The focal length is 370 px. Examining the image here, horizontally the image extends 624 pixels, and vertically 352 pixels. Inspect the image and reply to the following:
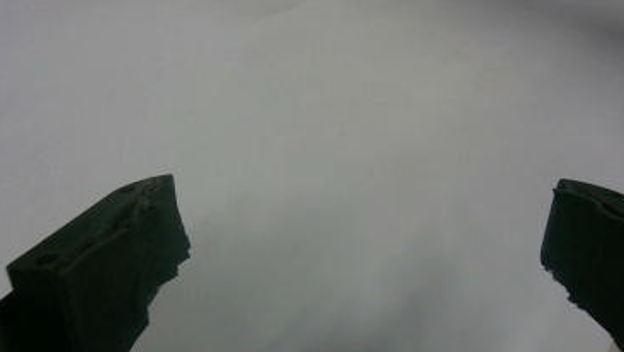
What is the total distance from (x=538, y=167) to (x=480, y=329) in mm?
106

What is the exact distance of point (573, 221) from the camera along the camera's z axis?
0.08 metres

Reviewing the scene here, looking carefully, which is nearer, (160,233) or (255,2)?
(160,233)

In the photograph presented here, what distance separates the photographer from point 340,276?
0.15m

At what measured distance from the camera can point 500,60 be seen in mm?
264

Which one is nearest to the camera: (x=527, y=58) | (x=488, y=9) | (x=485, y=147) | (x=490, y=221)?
(x=490, y=221)

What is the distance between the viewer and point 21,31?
0.23 m

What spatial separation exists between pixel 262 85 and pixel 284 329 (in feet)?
0.45

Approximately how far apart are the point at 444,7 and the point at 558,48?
96 mm

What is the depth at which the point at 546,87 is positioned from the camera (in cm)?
25.0

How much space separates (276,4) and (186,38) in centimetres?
7.7

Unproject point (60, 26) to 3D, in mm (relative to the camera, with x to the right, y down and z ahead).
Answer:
(-156, -93, 233)

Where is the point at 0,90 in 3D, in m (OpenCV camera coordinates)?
(-0.160, -0.044, 0.196)

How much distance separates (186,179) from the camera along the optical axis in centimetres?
17.4

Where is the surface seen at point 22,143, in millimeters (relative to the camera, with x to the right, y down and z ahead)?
(-135, -15, 177)

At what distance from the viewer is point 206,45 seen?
0.24 m

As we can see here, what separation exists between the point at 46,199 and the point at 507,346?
0.656 feet

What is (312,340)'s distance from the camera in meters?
0.14

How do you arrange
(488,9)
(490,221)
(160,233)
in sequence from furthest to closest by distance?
(488,9)
(490,221)
(160,233)

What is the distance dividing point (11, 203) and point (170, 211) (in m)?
0.12

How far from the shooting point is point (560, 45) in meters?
0.29

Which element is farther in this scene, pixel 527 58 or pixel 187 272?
pixel 527 58

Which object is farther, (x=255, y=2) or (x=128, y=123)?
(x=255, y=2)
